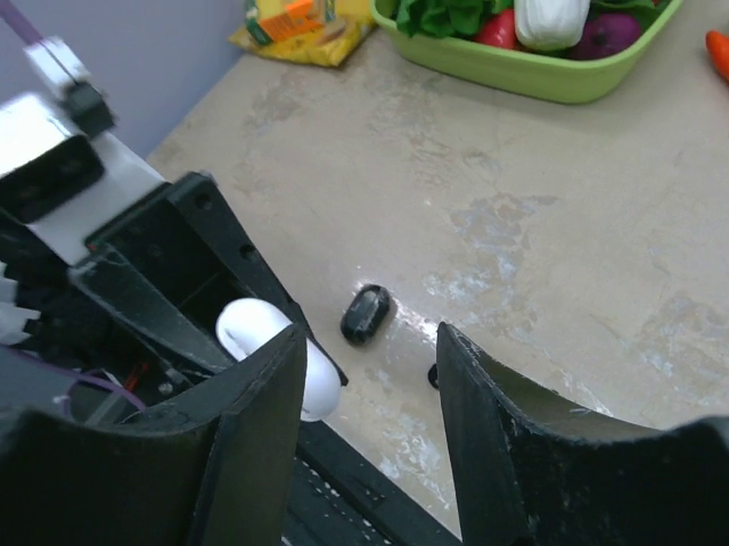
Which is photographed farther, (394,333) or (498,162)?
(498,162)

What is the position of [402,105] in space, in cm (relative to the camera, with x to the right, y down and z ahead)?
(3.9, -23.6, 60.2)

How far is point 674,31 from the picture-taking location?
52.7 centimetres

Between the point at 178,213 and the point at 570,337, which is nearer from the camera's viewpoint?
the point at 178,213

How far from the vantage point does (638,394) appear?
38.6 cm

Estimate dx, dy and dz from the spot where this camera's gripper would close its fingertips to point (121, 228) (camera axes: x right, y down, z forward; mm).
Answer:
(-113, -42, 53)

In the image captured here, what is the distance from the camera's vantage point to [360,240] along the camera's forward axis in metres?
0.531

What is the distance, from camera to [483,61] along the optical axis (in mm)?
521

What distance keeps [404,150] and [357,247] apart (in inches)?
5.68

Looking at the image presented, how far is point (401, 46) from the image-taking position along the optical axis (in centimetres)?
60.1

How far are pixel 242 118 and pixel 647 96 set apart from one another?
21.44 inches

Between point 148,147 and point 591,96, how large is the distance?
65.1 cm

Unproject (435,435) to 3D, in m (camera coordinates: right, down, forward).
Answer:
(0.058, 0.145, 0.418)

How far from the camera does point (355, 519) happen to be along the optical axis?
40.6 centimetres

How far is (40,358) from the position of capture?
43.0 centimetres

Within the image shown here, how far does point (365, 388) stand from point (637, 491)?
0.426 meters

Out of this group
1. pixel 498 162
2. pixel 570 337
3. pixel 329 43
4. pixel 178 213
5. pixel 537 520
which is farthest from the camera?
pixel 329 43

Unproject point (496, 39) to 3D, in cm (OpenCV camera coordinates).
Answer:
(13.9, -27.5, 50.6)

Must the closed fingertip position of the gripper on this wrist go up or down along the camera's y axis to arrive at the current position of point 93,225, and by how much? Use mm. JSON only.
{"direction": "up", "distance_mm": 43}

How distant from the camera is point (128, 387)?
1.686ft

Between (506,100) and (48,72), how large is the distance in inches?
19.80

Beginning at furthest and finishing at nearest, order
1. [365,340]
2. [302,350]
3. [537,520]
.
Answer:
[365,340] > [302,350] > [537,520]

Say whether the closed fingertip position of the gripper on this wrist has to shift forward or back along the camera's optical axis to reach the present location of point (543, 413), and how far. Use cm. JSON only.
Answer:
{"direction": "back", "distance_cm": 7.5}

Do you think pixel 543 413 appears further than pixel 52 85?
No

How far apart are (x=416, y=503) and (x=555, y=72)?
458 mm

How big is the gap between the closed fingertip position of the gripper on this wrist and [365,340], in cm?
31.3

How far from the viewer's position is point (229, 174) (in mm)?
639
